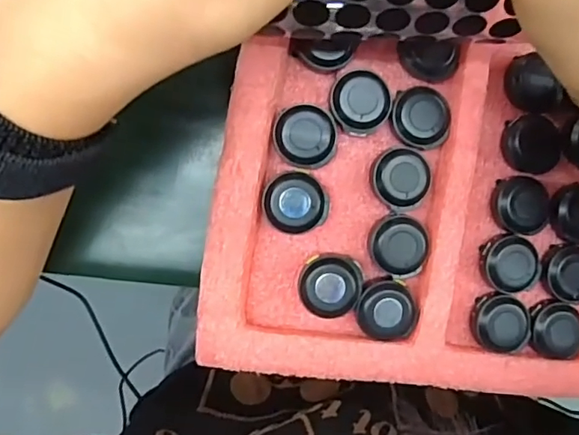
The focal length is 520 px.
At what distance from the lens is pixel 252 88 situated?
0.231 metres

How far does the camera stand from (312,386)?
12.03 inches

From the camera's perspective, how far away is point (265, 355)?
245 millimetres

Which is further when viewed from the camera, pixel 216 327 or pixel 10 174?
pixel 216 327

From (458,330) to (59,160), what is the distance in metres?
0.198

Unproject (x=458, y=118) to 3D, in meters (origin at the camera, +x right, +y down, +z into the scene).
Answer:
(0.082, -0.048, 0.242)

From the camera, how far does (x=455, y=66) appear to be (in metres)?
0.247

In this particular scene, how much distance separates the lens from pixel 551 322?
253mm

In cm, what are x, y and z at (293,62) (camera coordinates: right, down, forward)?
(0.3, -7.4, 24.8)

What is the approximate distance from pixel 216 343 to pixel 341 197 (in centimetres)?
8.7

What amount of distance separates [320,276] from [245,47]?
0.108 metres

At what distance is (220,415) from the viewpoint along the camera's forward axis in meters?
0.285

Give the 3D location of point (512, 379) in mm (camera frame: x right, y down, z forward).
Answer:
(112, 81, 253)

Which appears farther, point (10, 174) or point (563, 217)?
point (563, 217)

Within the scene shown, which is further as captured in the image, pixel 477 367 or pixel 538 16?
pixel 477 367

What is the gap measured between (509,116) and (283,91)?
117 millimetres

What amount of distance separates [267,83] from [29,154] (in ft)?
0.345

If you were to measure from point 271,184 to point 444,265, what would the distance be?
91 mm

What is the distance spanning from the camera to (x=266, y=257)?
255 mm

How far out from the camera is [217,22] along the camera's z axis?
0.133 meters

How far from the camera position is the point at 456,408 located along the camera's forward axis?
295 mm
